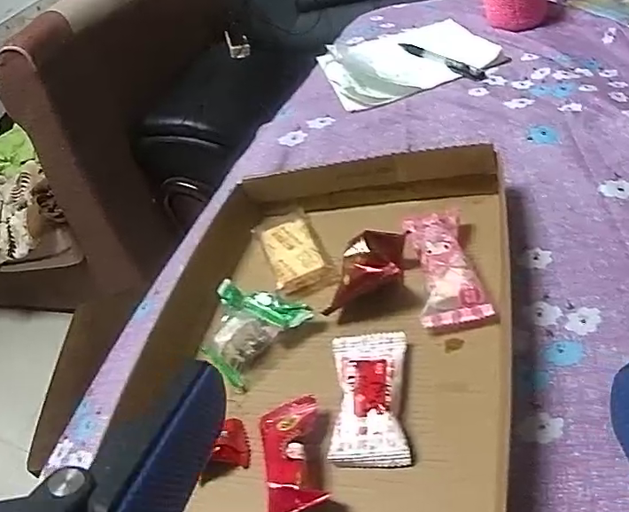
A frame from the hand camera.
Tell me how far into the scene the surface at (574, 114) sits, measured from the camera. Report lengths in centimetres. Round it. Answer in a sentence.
From the lens, the surface at (574, 114) is about 40 centimetres away.
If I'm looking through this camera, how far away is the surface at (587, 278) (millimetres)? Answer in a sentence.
The surface at (587, 278) sits 288 millimetres from the camera.
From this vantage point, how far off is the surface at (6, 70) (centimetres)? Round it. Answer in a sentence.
The camera is separated from the surface at (6, 70) by 114 centimetres.
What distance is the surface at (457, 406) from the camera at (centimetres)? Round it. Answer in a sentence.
The surface at (457, 406) sits 26 centimetres from the camera.
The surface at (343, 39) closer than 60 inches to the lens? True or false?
True.
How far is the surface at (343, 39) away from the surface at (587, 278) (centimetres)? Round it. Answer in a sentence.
Measured in 3D, the distance from the surface at (343, 39) to the surface at (587, 278) is 55 centimetres.
